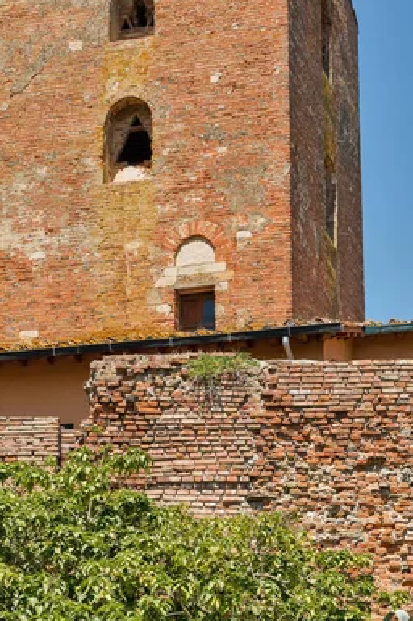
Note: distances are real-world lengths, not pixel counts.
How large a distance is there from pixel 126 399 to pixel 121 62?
383 inches

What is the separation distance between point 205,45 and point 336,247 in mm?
4051

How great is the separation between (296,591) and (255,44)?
40.2 feet

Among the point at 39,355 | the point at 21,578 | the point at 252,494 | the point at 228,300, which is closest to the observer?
the point at 21,578

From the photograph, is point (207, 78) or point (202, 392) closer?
point (202, 392)

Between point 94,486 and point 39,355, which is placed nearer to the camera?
point 94,486

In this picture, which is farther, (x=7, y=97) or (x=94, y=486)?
(x=7, y=97)

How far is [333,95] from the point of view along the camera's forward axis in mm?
21640

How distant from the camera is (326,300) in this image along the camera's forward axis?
19.9 m

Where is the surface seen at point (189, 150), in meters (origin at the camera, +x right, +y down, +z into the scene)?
(-0.27, -2.55, 19.50)

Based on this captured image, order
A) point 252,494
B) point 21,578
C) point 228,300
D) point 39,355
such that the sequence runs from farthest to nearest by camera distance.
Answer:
1. point 228,300
2. point 39,355
3. point 252,494
4. point 21,578

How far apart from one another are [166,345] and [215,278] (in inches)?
146

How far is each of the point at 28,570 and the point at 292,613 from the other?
2.03 metres

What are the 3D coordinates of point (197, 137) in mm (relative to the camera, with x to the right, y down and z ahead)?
(-142, -2759, 19511)

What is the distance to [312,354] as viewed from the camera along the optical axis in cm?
1505

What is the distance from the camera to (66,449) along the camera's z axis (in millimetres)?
12672

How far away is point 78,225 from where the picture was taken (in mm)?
19691

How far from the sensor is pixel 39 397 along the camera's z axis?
15.6 metres

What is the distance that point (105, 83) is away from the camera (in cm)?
2036

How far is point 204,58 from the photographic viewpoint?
65.1 ft

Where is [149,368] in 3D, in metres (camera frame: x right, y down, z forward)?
(-0.58, 0.58, 12.21)

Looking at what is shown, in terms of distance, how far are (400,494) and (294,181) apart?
8503mm

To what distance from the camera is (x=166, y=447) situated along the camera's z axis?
1192 cm
